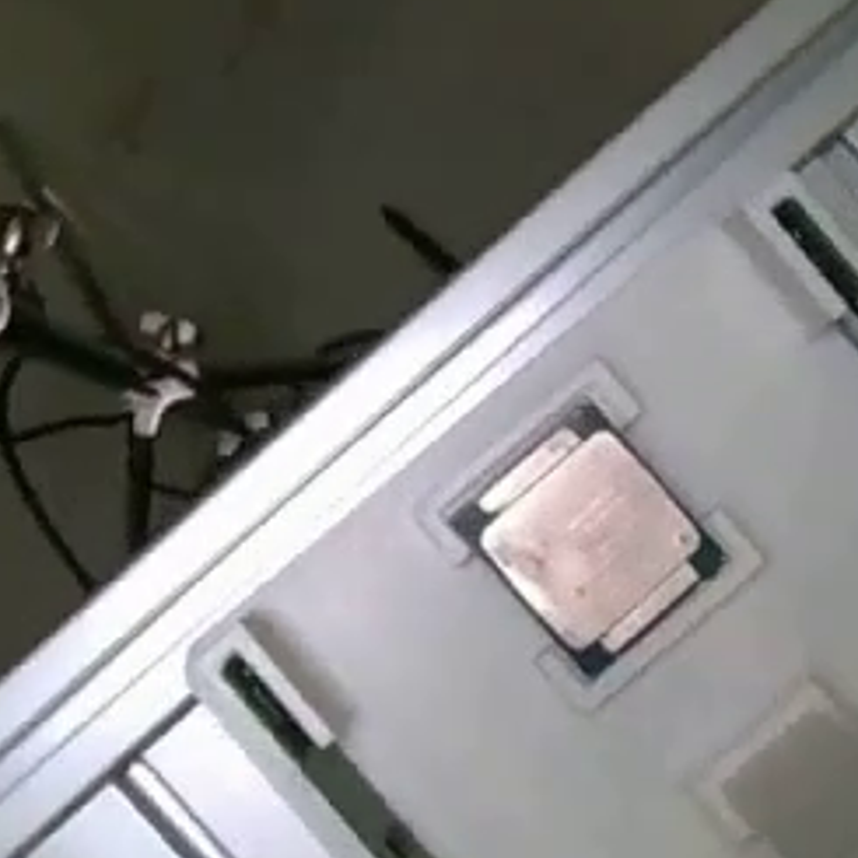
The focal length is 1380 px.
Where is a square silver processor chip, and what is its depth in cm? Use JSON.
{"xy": [586, 534], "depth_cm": 32.9}
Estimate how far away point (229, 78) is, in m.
1.203
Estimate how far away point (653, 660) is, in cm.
34.2
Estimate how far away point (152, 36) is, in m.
1.207
